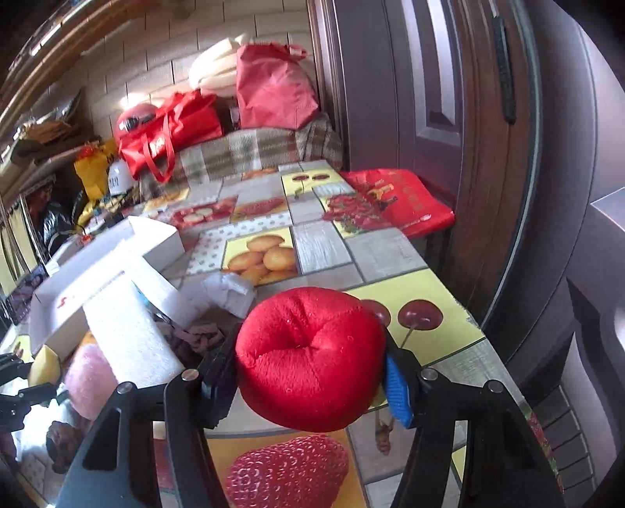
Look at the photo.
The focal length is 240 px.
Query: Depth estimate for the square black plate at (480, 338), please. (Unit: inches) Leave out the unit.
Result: No square black plate in view
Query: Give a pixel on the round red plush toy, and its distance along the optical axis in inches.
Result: (308, 344), 3.8in
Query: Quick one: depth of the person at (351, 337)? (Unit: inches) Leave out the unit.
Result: Not in frame
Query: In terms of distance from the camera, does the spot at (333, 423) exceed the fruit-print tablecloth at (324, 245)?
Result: No
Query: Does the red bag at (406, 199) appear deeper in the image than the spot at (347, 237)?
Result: Yes
